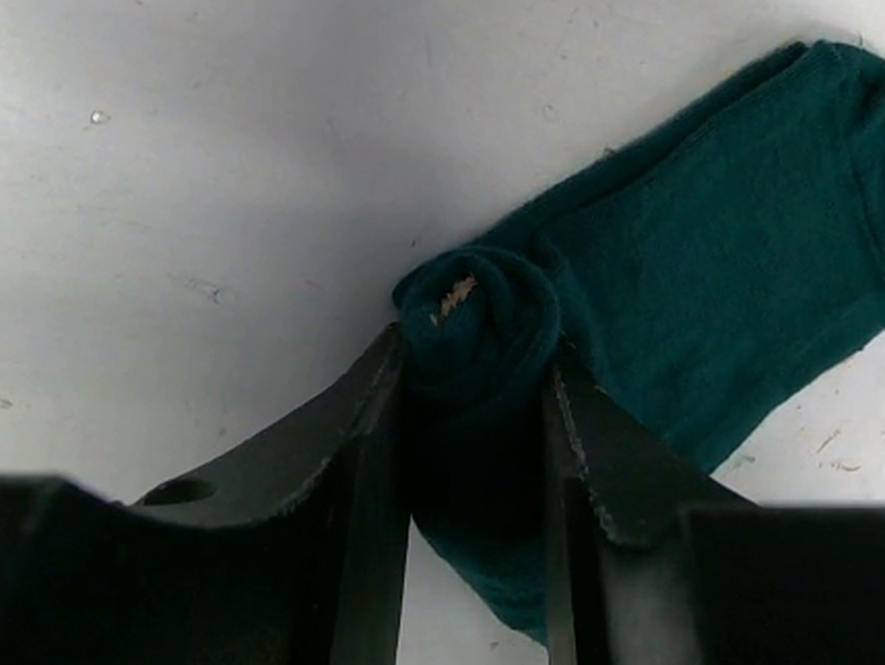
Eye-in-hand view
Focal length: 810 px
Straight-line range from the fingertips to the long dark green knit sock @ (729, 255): 6cm.
